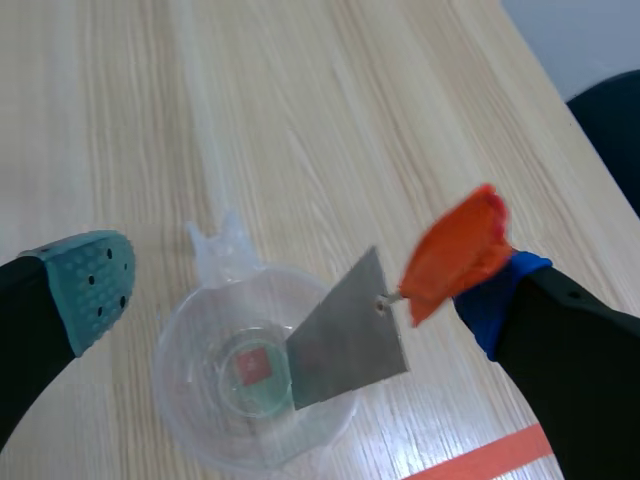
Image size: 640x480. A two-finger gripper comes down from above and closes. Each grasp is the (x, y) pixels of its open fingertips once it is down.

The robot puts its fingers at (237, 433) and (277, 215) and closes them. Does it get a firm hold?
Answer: No

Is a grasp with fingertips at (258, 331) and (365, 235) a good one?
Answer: No

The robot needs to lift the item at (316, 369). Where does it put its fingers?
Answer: [[294, 284], [446, 393]]

